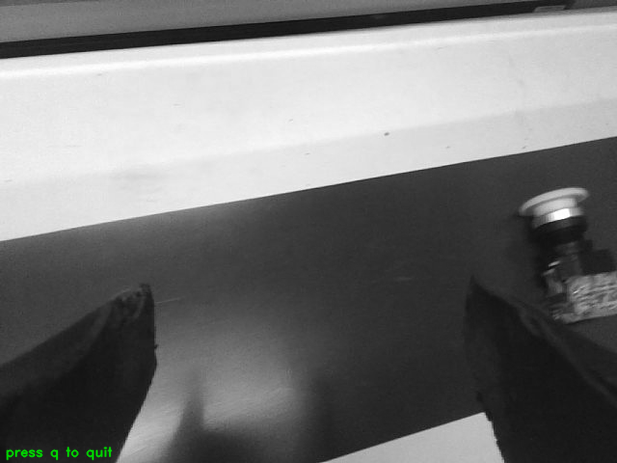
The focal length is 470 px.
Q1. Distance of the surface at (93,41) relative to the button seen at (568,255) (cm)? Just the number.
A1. 39.6

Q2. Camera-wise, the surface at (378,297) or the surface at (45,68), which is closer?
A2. surface at (378,297)

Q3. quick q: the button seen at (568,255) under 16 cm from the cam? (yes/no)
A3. no

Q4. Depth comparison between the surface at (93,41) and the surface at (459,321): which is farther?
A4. surface at (93,41)

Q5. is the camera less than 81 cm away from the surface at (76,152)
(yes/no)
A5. yes

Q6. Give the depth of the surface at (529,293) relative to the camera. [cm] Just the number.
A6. 29.3

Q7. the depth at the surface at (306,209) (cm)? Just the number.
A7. 29.5

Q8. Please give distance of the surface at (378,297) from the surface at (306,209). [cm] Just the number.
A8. 6.9

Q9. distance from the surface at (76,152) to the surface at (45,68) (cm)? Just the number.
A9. 8.7

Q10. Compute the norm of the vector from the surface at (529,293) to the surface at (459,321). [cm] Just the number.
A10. 5.2

